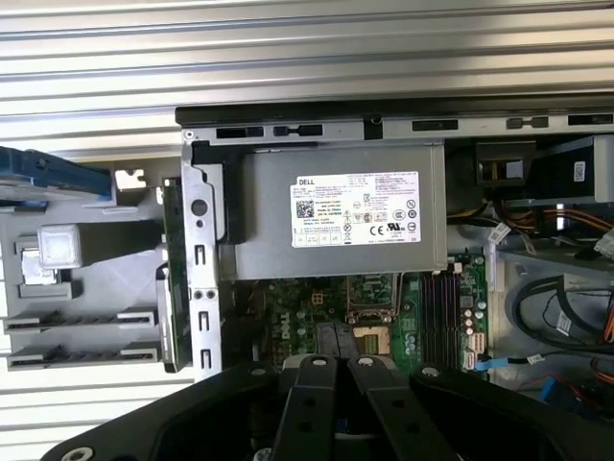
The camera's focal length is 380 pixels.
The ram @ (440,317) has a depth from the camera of 15 in.
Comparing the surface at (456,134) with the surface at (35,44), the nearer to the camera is the surface at (456,134).
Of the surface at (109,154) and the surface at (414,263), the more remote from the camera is the surface at (109,154).
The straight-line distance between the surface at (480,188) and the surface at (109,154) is 15 in.
